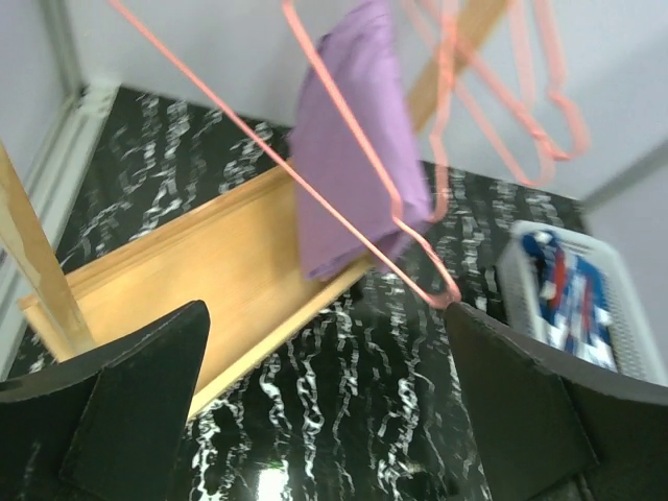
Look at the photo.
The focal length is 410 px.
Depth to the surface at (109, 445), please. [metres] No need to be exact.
0.08 metres

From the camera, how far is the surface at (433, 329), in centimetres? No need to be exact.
72 centimetres

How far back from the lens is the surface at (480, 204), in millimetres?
923 millimetres

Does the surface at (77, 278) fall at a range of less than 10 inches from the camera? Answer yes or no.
no

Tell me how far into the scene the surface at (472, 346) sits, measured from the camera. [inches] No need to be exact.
5 inches

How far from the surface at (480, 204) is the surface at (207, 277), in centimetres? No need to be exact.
63 centimetres

